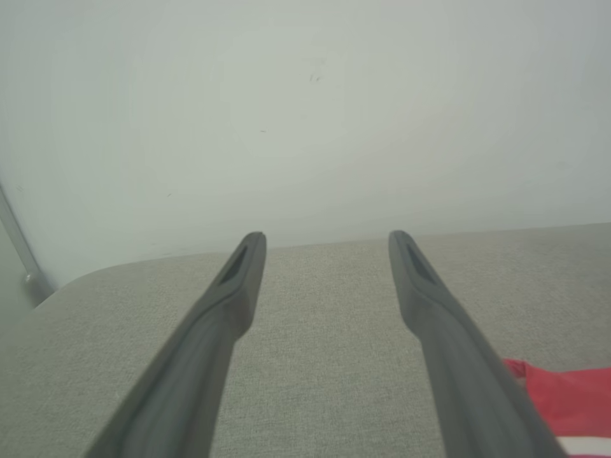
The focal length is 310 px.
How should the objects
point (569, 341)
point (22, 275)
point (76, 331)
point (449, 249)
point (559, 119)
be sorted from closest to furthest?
point (569, 341)
point (76, 331)
point (449, 249)
point (559, 119)
point (22, 275)

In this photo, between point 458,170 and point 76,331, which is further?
point 458,170

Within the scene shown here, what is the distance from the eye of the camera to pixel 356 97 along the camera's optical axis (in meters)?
0.582

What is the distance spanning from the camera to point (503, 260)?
0.400 metres

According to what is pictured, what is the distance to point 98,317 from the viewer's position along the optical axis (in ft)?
1.277

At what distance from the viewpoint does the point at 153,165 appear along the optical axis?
65.4cm

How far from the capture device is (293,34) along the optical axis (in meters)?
0.541

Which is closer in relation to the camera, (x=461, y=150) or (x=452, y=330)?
(x=452, y=330)

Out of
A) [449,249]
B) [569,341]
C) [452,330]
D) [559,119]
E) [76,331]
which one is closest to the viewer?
[452,330]

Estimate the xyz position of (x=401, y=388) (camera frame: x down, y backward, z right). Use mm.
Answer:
(129, -249, 78)

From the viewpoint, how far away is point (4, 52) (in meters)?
0.565

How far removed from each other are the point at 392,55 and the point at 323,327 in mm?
500

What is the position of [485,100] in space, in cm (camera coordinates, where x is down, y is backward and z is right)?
(-25.8, -57.9, 36.1)

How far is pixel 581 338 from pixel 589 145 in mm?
586

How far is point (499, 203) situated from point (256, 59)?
1.966 ft

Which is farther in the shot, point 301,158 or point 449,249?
point 301,158

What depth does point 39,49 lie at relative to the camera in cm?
56.2

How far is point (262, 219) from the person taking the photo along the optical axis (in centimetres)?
70.0

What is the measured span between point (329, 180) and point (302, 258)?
24.7 centimetres

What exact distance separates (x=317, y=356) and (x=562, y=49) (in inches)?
28.40

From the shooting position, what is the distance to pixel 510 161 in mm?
633

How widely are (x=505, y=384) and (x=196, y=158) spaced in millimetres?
665

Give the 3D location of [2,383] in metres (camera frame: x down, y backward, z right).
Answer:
(0.146, -0.311, -0.285)
